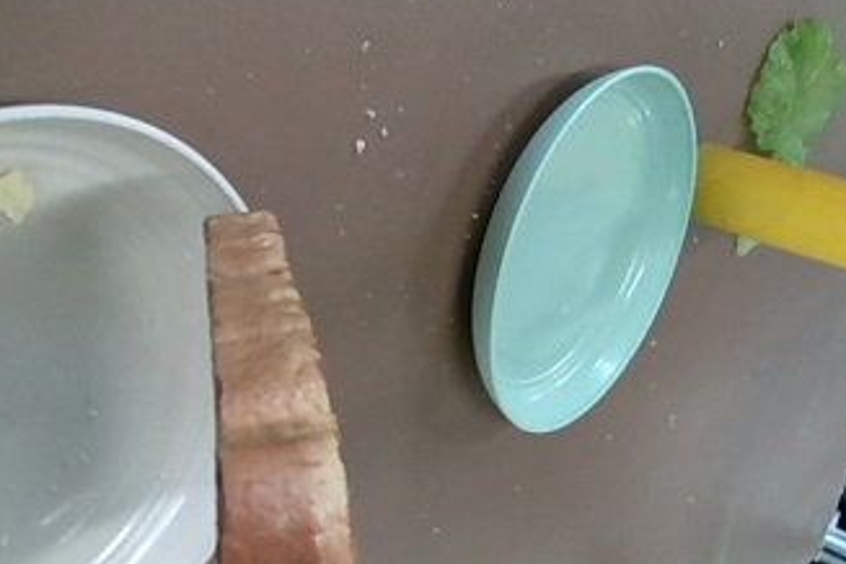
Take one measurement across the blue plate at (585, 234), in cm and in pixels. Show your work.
Actual size ≈ 19.2 cm
Edges: (516, 424), (645, 69)
Size in pixels = √((645 − 516)² + (424 − 69)²) = 378 px
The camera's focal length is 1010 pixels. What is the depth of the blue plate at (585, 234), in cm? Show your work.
Distance from the camera = focal length × actual size ÷ size in pixels = 1010 × 19.2 ÷ 378 = 51.3 cm
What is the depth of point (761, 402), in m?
0.969
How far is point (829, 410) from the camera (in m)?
1.224
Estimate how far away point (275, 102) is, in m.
0.351
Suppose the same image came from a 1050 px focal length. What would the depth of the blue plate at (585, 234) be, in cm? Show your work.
Distance from the camera = focal length × actual size ÷ size in pixels = 1050 × 19.2 ÷ 378 = 53.3 cm
